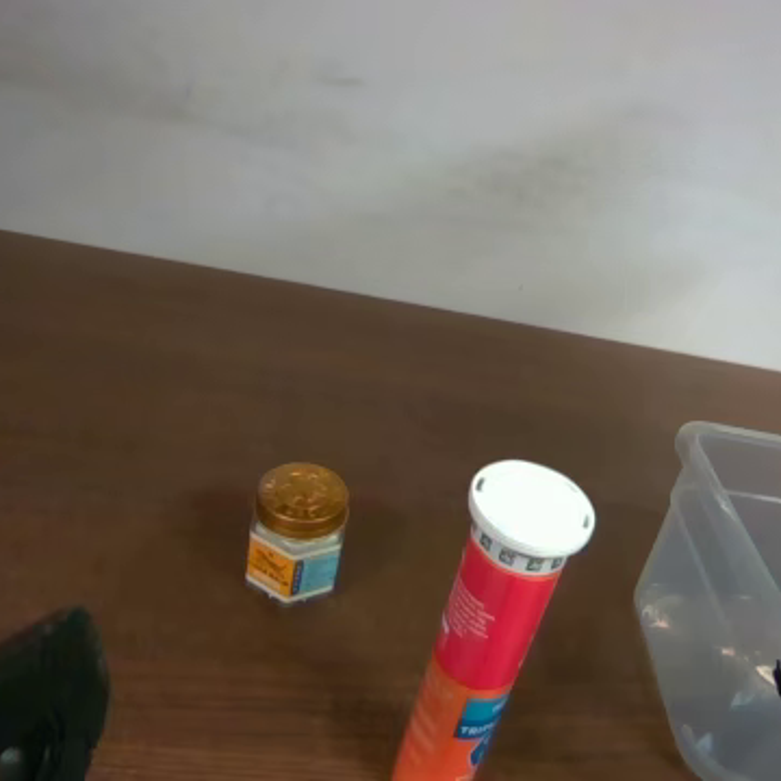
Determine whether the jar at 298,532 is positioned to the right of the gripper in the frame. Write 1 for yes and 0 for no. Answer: 0
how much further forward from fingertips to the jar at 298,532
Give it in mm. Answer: ~166 millimetres
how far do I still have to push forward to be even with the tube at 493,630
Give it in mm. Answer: ~67 millimetres
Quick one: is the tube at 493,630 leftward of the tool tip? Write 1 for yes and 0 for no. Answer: 0
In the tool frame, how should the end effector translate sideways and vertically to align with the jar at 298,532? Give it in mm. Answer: left by 63 millimetres, down by 109 millimetres
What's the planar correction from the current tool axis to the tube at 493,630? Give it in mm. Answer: right by 12 millimetres, down by 65 millimetres
